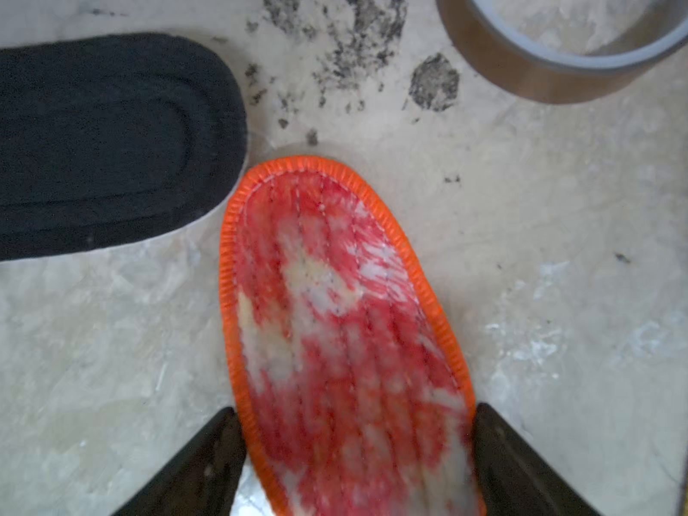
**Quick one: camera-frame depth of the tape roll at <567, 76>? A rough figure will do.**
~9 cm

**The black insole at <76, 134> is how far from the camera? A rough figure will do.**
~10 cm

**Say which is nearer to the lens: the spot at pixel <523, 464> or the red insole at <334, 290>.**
The spot at pixel <523, 464>

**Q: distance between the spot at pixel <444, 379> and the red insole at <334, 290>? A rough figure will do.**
~4 cm

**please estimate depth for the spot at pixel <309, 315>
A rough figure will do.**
~9 cm

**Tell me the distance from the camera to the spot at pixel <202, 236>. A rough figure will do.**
~10 cm

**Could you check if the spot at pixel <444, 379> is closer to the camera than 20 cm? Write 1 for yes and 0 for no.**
1

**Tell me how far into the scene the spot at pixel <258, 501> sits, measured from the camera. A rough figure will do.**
~10 cm

